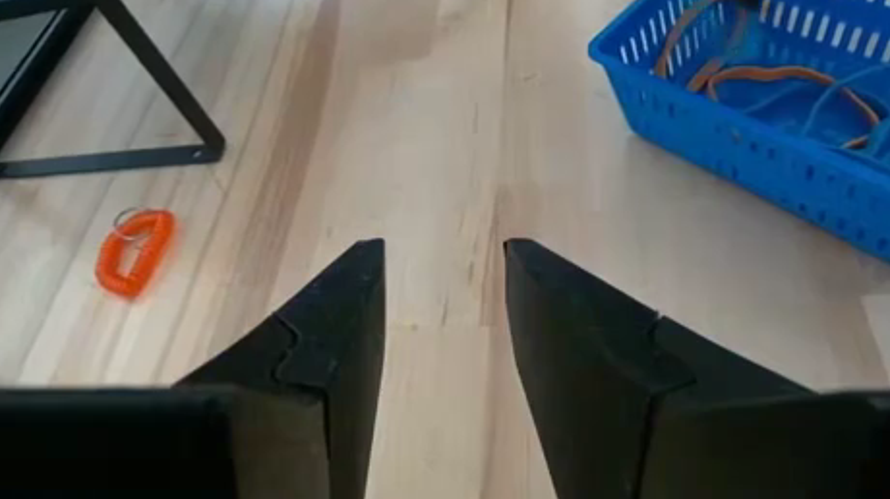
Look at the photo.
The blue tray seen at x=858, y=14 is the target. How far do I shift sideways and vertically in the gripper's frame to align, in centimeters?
Right 20.0 centimeters and up 2.3 centimeters.

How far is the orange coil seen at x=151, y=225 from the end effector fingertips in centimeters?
About 30.2 centimeters.

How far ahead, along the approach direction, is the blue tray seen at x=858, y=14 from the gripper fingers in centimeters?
About 19.1 centimeters.

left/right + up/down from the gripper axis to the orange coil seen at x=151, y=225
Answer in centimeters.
Left 15.3 centimeters and down 10.5 centimeters.

